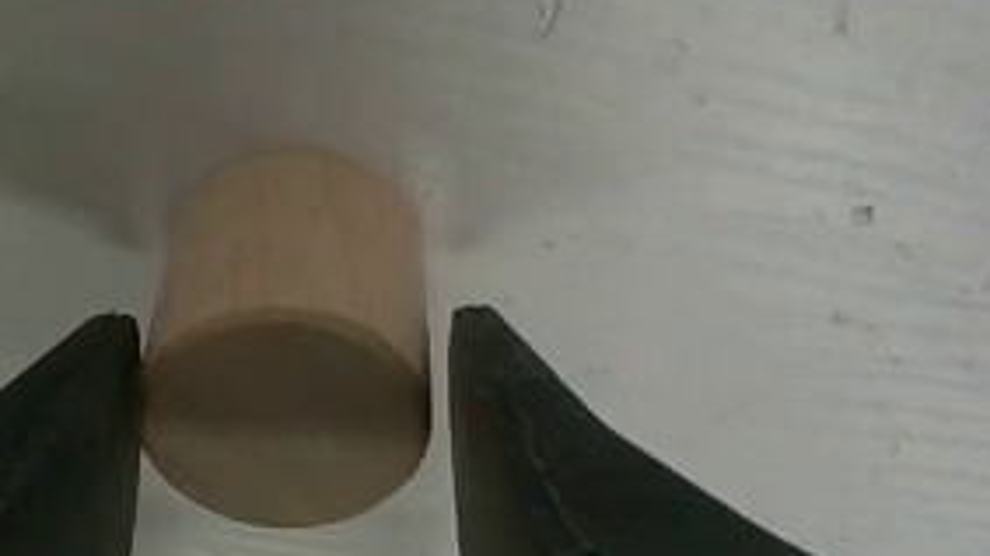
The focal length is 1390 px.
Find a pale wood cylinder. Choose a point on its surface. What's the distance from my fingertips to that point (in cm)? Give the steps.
Where the fingertips would meet: at (294, 339), depth ≈ 14.9 cm
Pale wood cylinder: at (292, 379), depth ≈ 13.4 cm
Ahead = object depth - fingertip depth = 13.4 - 14.9 = -1.5 cm
Right of the fingertips ≈ 0.0 cm
Down from the fingertips ≈ 0.2 cm
Straight-line distance = √(ahead² + right² + down²) = √((-1.5)² + 0.0² + 0.2²) = 1.5 cm
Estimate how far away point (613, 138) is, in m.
0.152
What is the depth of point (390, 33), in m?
0.145
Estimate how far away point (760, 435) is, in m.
0.175
